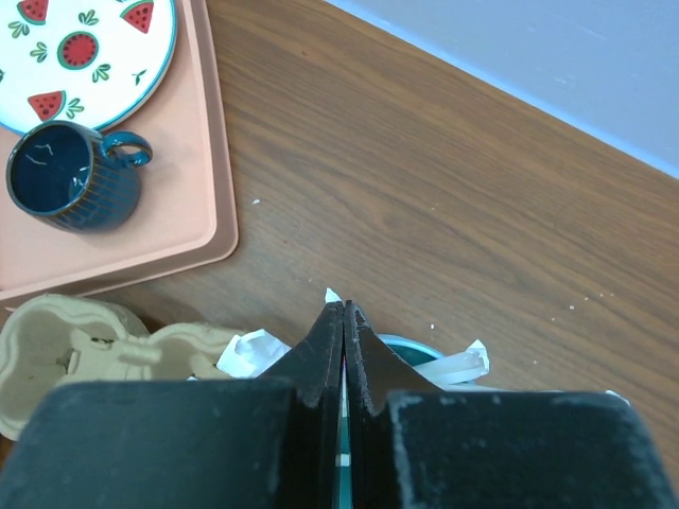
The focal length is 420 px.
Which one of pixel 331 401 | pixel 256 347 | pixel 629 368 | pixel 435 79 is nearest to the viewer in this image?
pixel 331 401

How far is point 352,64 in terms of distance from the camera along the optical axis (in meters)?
0.398

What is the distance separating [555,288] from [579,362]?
0.062 m

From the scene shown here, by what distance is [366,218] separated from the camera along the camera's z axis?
370 mm

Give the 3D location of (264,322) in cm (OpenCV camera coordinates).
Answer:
(-7.2, 5.4, 36.1)

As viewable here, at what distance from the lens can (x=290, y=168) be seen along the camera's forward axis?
384 mm

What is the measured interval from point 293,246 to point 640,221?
0.981ft

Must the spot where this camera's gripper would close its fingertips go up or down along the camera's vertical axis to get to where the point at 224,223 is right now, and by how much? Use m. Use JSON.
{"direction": "up", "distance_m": 0.050}

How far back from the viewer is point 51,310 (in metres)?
0.310

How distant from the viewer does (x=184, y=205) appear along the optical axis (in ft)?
1.204

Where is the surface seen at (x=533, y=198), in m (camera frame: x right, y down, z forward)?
(0.161, -0.054, 0.362)

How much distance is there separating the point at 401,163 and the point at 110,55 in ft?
0.963

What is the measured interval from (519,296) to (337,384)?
0.305 m

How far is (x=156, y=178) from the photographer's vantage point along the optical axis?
0.373 metres

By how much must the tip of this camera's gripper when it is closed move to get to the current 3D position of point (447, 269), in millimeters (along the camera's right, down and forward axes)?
(86, -10, 208)

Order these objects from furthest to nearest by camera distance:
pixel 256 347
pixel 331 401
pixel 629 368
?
pixel 629 368
pixel 256 347
pixel 331 401

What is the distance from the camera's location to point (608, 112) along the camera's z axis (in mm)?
341

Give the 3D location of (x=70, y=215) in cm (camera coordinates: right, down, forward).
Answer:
(-21.0, -3.4, 31.3)

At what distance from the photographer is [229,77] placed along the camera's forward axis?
0.405m

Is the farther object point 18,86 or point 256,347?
point 18,86

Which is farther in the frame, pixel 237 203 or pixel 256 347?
pixel 237 203

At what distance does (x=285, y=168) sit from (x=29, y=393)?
0.276 metres

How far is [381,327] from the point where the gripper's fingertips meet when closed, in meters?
0.209

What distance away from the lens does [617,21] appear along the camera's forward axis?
10.66 inches

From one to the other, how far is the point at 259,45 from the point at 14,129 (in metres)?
0.240

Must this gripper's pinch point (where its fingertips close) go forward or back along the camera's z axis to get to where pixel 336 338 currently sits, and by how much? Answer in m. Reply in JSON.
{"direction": "back", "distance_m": 0.041}
